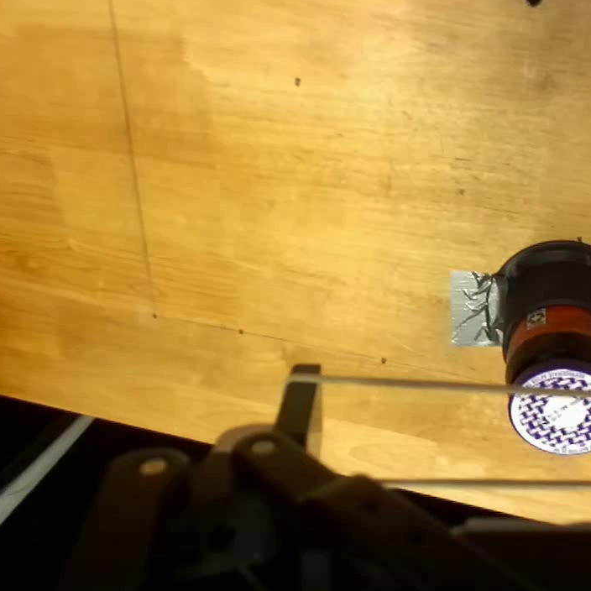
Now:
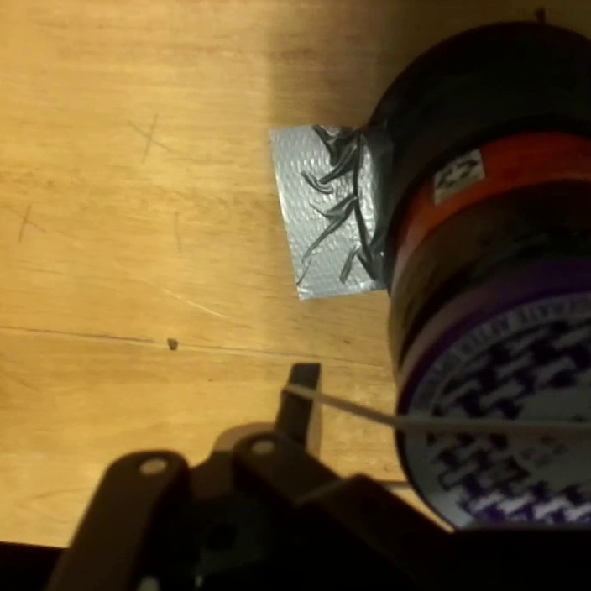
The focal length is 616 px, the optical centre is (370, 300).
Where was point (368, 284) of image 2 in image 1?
[487, 342]
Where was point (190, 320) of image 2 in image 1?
[395, 349]
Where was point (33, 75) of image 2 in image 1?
[348, 238]
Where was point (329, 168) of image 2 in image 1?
[476, 289]
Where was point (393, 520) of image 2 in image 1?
on the gripper
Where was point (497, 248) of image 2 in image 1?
[543, 352]
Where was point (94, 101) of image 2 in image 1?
[373, 251]
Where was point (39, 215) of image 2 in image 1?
[334, 295]
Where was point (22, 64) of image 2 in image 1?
[345, 234]
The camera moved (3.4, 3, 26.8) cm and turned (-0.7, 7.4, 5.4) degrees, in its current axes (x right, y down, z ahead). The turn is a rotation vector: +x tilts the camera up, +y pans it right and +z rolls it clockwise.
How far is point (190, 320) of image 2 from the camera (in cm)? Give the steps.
Same point in image 1: (395, 349)
Lens distortion: small
Corrected for the turn = (395, 349) rotated by (0.7, -7.4, -5.4) degrees = (320, 343)
Parallax in x = 320 - 190 = 130 px
Pixels from centre = 320 - 370 = -50 px
Depth = (focal length * move right - pixels from centre * move ahead) / parallax = (616 * 3.4 - (-50) * 26.8) / 130 = (2094.4 - (-1340)) / 130 = 3434.4 / 130 = 26.4 cm
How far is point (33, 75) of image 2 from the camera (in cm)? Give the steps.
Same point in image 1: (348, 238)
Lens distortion: small
Corrected for the turn = (348, 238) rotated by (0.7, -7.4, -5.4) degrees = (261, 236)
Parallax in x = 261 - 33 = 228 px
Pixels from centre = 261 - 370 = -109 px
Depth = (focal length * move right - pixels from centre * move ahead) / parallax = (616 * 3.4 - (-109) * 26.8) / 228 = (2094.4 - (-2921.2)) / 228 = 5015.6 / 228 = 22.0 cm
